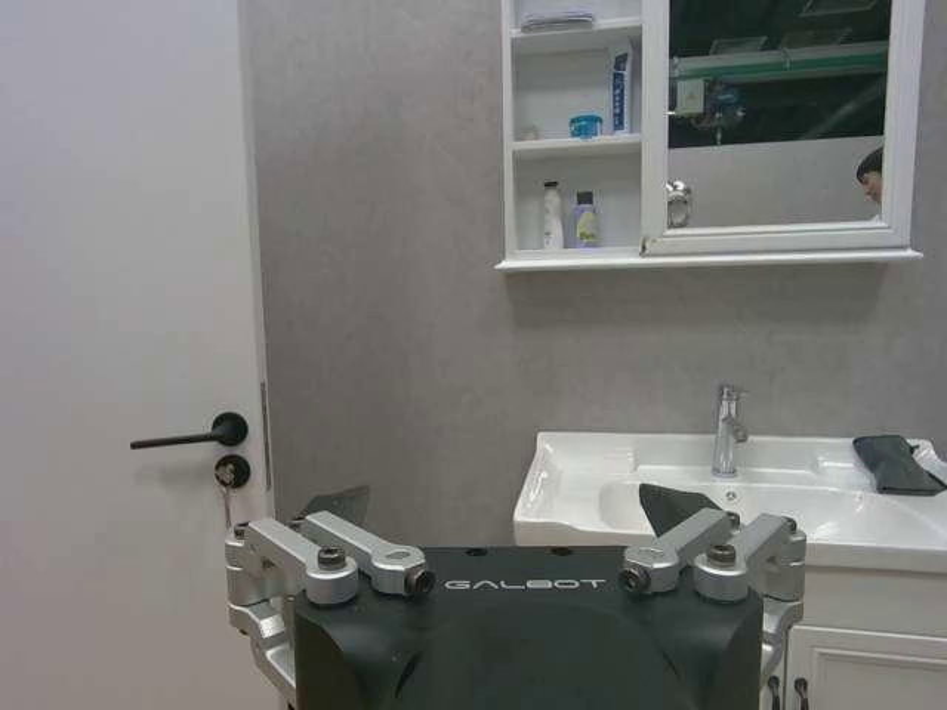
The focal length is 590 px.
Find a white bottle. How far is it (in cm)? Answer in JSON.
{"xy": [554, 240], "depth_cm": 123.3}
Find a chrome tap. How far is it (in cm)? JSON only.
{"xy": [731, 432], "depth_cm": 117.2}
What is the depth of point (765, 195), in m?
1.120
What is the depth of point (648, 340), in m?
1.262
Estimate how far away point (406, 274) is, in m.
1.362
